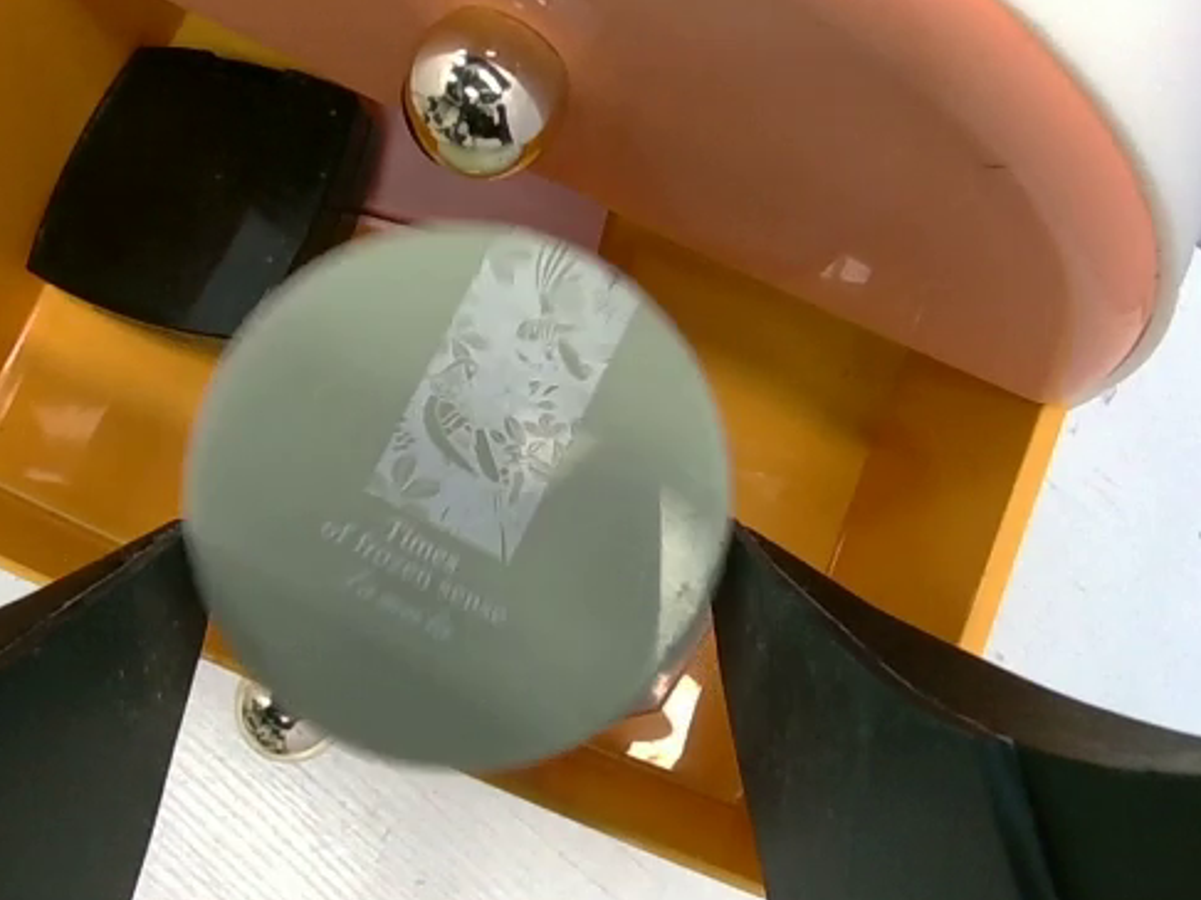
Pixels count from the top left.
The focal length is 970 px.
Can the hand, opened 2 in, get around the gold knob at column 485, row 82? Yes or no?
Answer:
Yes
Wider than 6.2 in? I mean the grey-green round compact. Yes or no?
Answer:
No
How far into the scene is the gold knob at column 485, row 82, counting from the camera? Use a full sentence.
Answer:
The gold knob at column 485, row 82 sits 5.1 in from the camera.
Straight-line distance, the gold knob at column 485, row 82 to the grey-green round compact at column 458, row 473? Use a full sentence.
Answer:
The grey-green round compact at column 458, row 473 lies at a distance from the gold knob at column 485, row 82 of about 2.1 in.
